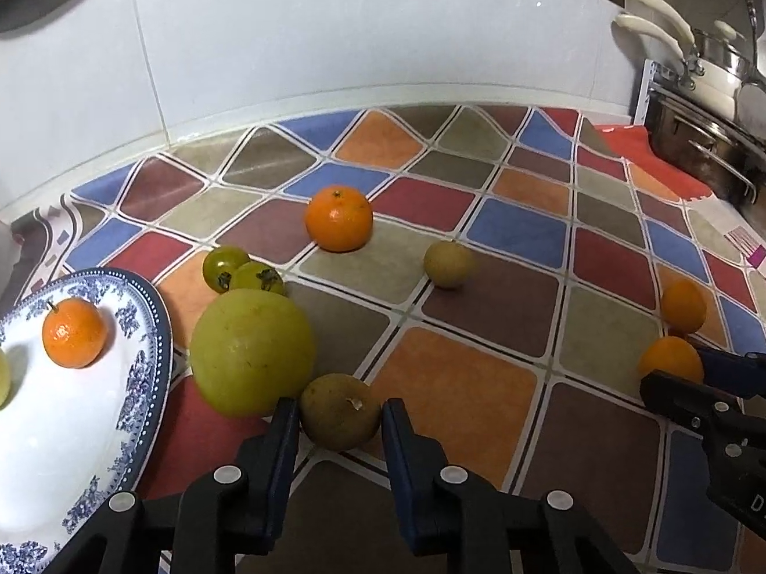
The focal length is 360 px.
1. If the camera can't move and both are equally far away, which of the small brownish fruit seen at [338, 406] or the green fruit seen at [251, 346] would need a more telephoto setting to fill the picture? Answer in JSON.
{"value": "the small brownish fruit"}
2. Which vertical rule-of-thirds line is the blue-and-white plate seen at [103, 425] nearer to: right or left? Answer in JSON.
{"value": "left"}
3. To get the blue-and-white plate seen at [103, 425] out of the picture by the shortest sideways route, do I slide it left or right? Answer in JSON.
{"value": "left"}
